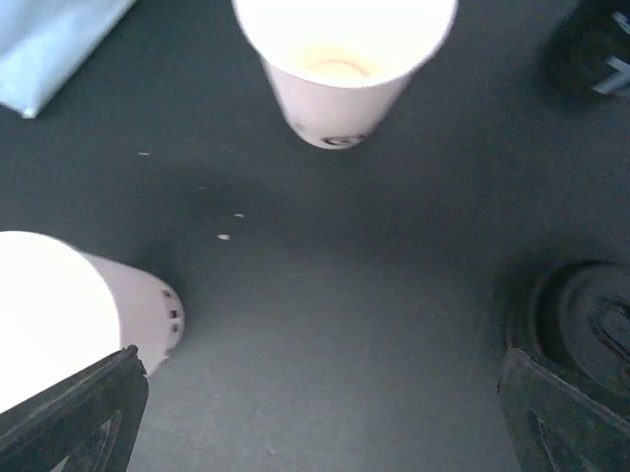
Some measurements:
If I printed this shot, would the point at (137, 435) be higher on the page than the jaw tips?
no
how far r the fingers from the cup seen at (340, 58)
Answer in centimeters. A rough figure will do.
21
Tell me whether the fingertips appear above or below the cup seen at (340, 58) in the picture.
below
